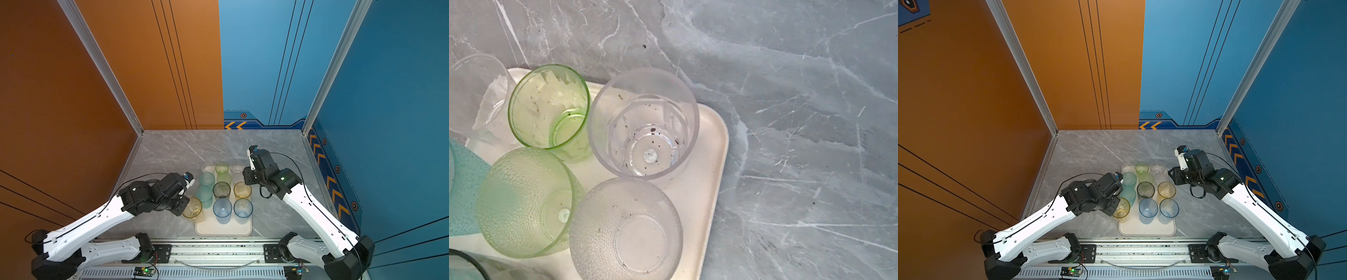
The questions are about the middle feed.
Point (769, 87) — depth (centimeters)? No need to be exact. 36 cm
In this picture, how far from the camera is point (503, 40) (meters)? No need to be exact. 0.39 m
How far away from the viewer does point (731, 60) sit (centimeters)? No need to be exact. 37 cm
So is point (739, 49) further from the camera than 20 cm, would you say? Yes
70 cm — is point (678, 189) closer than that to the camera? Yes
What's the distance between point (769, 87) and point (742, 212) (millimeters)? 121 mm
